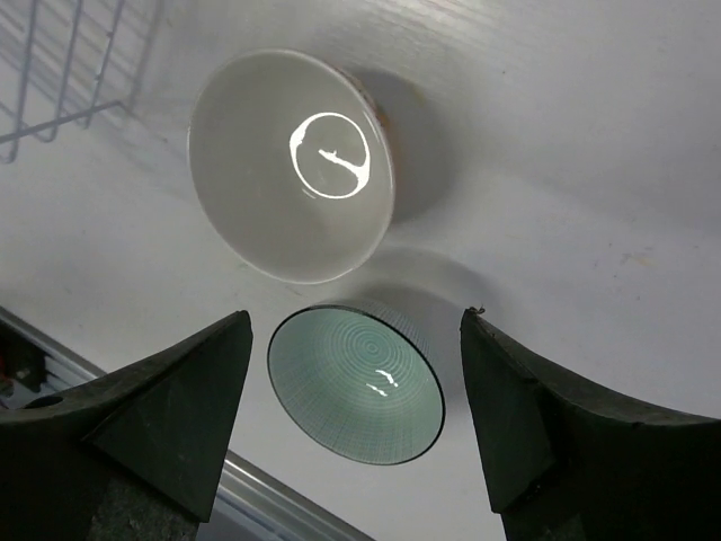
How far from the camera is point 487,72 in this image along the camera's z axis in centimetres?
21.8

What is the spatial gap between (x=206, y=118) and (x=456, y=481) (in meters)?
0.30

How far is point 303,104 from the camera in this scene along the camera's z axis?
0.26 meters

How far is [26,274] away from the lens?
0.45 metres

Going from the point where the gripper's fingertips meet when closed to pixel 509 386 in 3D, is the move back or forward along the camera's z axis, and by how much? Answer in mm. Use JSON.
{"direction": "back", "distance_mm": 54}

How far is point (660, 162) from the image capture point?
0.20 metres

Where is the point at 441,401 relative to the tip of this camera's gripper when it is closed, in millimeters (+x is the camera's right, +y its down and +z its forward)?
(43, 53, 87)

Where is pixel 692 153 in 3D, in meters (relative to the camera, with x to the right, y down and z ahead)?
(0.146, -0.052, 0.199)

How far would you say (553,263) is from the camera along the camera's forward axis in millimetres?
243

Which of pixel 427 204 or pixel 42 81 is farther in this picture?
pixel 42 81

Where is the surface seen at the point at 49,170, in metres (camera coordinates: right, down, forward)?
(-0.272, -0.082, 0.372)

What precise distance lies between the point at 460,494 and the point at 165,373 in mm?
314

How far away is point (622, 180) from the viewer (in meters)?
0.21

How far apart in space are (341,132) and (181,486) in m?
0.21

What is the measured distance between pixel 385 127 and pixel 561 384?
0.636 feet

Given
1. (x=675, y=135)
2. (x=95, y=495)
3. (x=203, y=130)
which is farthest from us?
(x=203, y=130)

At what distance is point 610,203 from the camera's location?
220 millimetres

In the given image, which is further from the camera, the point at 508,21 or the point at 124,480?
the point at 508,21

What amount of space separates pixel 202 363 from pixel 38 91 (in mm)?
351

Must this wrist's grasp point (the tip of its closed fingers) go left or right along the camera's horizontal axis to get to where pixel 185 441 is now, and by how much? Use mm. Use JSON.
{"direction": "left", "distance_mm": 36}

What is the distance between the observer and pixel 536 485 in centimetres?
8.0

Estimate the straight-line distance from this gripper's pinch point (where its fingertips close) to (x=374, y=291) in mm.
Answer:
147

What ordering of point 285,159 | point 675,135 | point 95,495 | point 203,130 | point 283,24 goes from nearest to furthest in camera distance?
point 95,495
point 675,135
point 203,130
point 283,24
point 285,159

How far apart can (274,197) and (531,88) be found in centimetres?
15.6

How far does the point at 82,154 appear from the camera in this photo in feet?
1.14

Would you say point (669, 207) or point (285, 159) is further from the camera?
point (285, 159)

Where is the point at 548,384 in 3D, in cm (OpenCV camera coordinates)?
(3.4, 2.3, 8.6)
